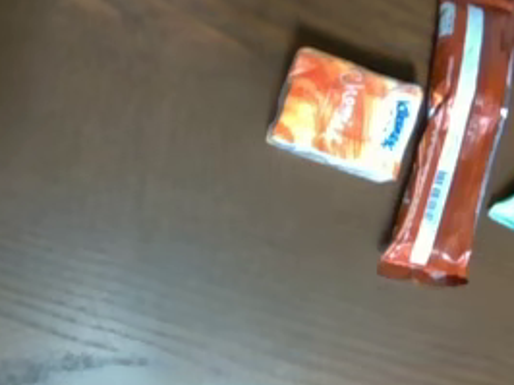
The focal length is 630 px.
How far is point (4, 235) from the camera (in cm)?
34.4
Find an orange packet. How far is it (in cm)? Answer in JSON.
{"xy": [348, 109], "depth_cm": 33.5}
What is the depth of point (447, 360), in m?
0.381
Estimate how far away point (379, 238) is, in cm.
37.1
